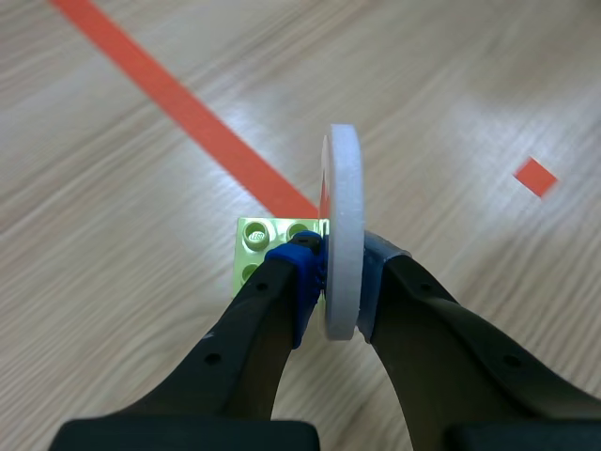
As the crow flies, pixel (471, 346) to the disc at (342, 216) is 4.9cm.
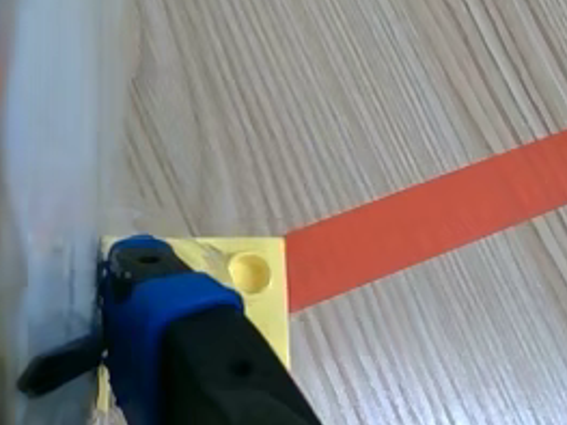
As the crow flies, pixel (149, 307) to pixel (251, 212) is 12.3cm.
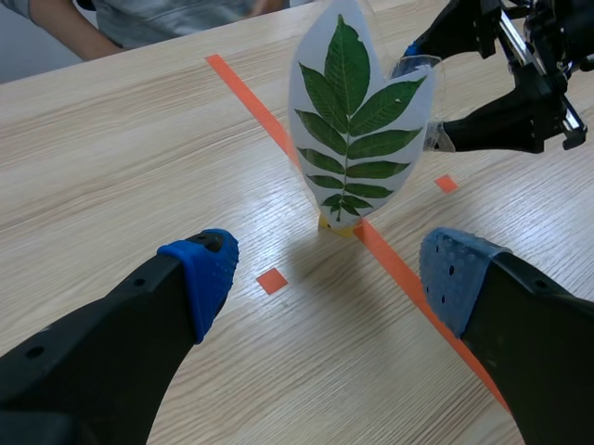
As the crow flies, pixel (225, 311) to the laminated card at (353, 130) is 17.8cm.
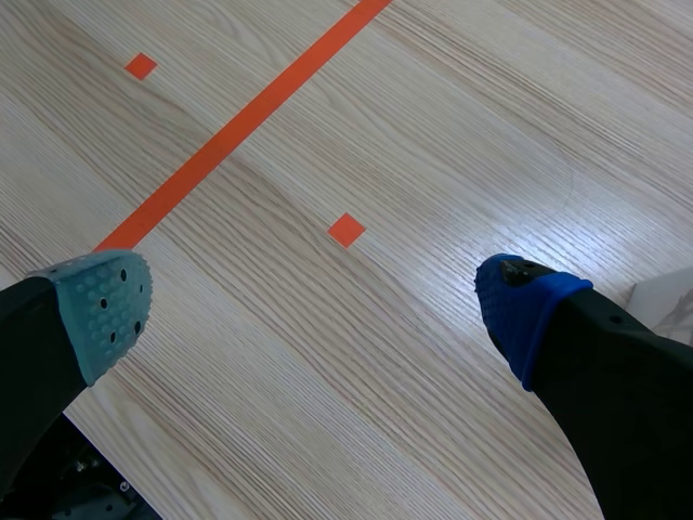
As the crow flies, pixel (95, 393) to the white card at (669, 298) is 36.7cm.
